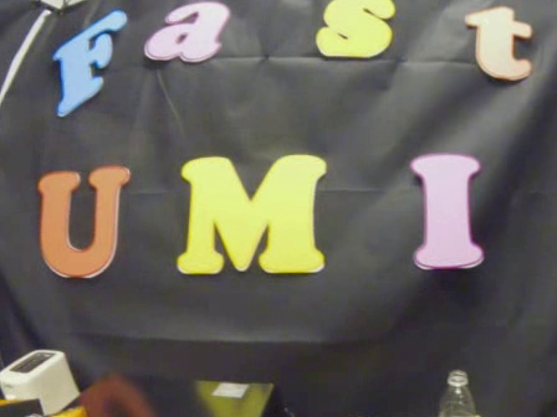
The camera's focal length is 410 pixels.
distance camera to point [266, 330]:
91.8 centimetres
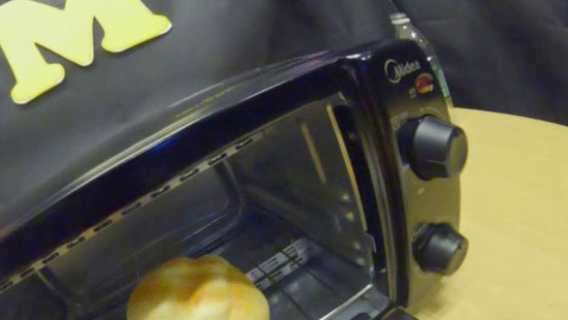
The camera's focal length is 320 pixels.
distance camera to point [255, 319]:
12.8 centimetres
